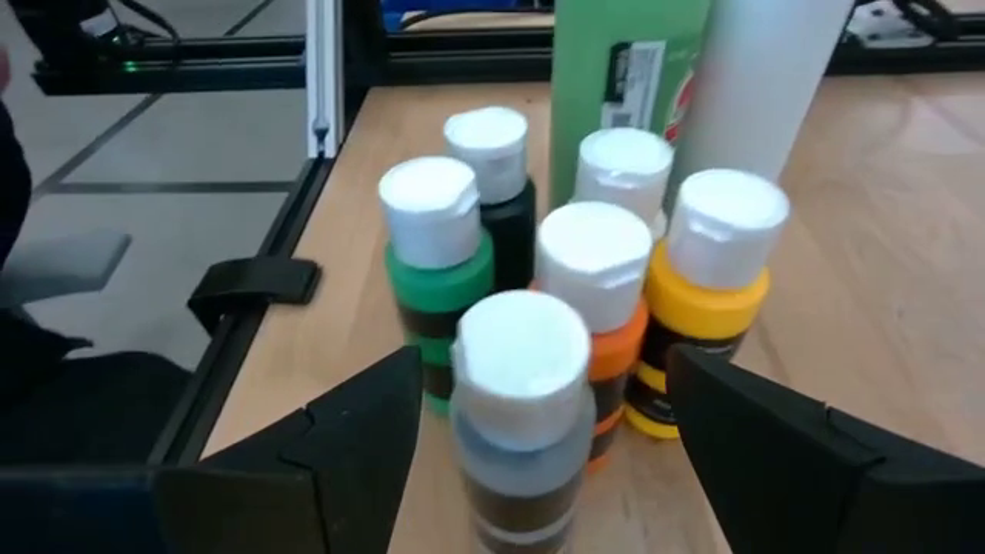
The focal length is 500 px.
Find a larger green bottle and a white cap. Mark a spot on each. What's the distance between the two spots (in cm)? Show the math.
Larger green bottle: at (627, 40), depth ≈ 15.2 cm
White cap: at (428, 194), depth ≈ 13.5 cm
Gap across the image ≈ 7.7 cm
Depth gap = 15.2 − 13.5 = 1.7 cm
Total distance = √(gap across the image² + depth gap²) = √(7.7² + 1.7²) = 7.9 cm
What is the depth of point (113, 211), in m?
1.707
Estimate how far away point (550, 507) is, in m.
0.119
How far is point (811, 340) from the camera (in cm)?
21.6
